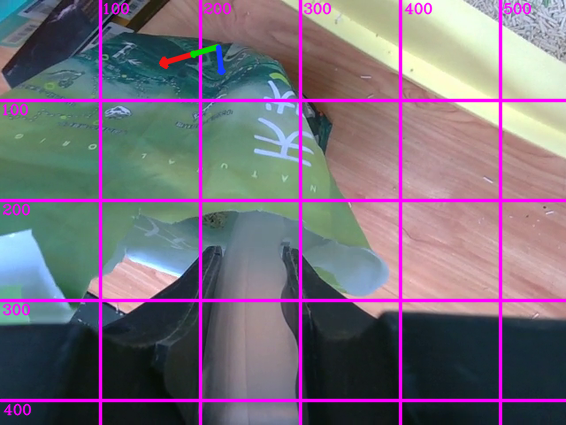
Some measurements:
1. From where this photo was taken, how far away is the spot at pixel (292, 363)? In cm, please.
9.7 centimetres
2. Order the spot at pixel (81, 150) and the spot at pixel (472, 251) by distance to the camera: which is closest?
The spot at pixel (81, 150)
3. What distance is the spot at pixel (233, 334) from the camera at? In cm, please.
10.5 centimetres
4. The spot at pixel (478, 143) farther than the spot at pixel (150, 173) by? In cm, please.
16.0 centimetres
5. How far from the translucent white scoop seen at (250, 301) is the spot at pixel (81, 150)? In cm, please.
12.0 centimetres
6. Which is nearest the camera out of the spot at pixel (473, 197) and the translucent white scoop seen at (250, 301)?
The translucent white scoop seen at (250, 301)
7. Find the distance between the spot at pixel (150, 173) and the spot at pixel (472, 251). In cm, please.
30.0 centimetres
